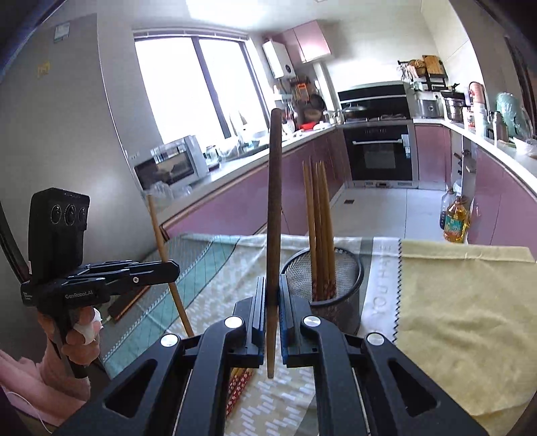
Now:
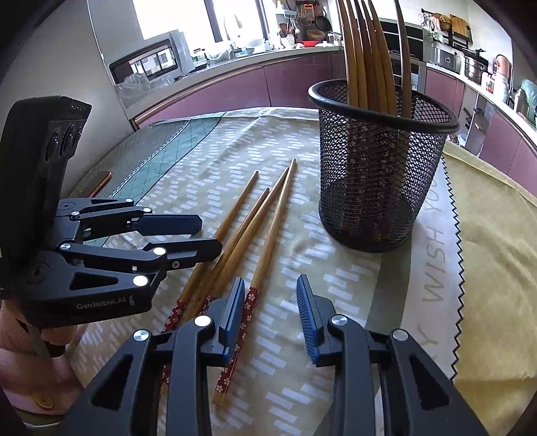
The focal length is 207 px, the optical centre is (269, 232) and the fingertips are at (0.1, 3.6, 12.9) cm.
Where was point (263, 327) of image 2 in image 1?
[264, 390]
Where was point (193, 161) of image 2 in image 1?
[219, 285]
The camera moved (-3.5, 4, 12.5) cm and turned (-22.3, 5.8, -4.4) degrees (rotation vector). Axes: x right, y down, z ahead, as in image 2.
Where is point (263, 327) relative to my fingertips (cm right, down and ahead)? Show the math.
Match in image 1: (264, 390)
Lens distortion: too large to triangulate
Estimated depth ≈ 11.7 cm
Right of the camera ≈ -0.4 cm
Down from the camera ≈ 5.8 cm
Offset = (right, down, depth) - fingertips = (-0.4, 5.8, 11.7) - (0.1, 3.6, 12.9) = (-0.5, 2.2, -1.2) cm
Between the fingers? no
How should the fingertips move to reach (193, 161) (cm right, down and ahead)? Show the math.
Match in image 1: (219, 285)
Lens distortion: too large to triangulate
Estimated depth ≈ 25.5 cm
Right of the camera ≈ -10.3 cm
Down from the camera ≈ -9.7 cm
Offset = (right, down, depth) - fingertips = (-10.3, -9.7, 25.5) - (0.1, 3.6, 12.9) = (-10.4, -13.3, 12.6) cm
Between the fingers? no
